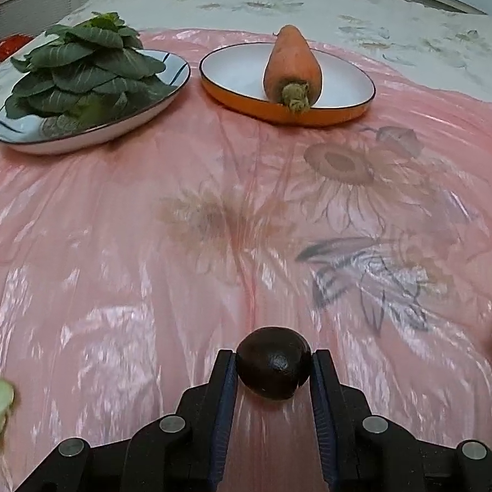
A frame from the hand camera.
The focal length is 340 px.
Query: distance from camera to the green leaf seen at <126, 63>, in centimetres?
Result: That's 19.6cm.
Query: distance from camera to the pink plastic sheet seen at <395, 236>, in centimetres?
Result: That's 19.5cm.
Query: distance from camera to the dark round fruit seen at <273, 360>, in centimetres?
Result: That's 10.8cm.
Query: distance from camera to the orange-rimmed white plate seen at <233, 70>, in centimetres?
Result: That's 28.2cm.
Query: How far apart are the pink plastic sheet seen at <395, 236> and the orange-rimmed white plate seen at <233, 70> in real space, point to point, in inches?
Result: approx 8.8in
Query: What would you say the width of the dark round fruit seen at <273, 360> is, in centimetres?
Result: 2.5cm, roughly.
